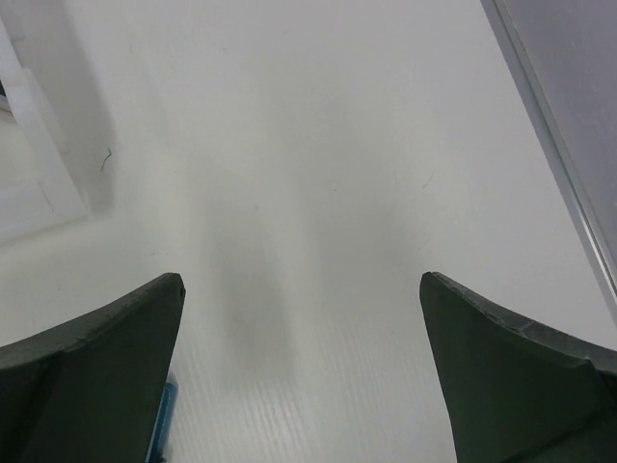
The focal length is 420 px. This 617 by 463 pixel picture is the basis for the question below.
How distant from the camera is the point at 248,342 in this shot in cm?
27.1

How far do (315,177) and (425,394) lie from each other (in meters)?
0.174

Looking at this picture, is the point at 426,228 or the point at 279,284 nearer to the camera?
the point at 279,284

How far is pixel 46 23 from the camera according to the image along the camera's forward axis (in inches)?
11.28

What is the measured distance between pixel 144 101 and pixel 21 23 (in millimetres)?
94

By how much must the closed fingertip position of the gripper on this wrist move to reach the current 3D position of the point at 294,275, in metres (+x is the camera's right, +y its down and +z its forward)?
(-0.007, 0.013, 0.140)

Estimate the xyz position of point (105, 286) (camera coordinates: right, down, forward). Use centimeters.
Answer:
(-12.6, 3.5, 25.7)

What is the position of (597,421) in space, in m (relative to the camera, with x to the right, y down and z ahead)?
(0.042, 0.028, 0.060)

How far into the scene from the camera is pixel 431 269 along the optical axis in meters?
0.318

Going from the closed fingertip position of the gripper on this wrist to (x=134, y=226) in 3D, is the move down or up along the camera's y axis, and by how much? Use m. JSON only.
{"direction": "up", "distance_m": 0.021}

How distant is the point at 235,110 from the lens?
308 mm

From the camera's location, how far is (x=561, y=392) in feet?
0.226

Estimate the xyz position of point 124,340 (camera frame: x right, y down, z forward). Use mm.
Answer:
(-45, 27, 101)

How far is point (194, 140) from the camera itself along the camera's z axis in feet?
0.966

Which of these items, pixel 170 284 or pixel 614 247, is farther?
pixel 614 247

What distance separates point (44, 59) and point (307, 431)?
0.304 meters

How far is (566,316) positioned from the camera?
33.9 cm

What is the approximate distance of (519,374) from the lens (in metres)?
0.082

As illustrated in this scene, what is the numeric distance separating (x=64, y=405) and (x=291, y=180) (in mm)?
243

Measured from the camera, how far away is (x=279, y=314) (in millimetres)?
280

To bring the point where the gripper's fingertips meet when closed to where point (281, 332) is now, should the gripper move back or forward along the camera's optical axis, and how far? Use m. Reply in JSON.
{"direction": "forward", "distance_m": 0.128}

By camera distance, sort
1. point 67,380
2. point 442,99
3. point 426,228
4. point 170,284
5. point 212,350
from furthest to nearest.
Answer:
point 442,99 > point 426,228 > point 212,350 > point 170,284 > point 67,380

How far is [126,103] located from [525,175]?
328mm

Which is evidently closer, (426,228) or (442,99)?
(426,228)

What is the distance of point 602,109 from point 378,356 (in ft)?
1.089

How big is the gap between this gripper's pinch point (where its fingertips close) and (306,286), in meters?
0.142

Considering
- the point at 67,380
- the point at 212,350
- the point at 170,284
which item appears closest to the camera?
the point at 67,380
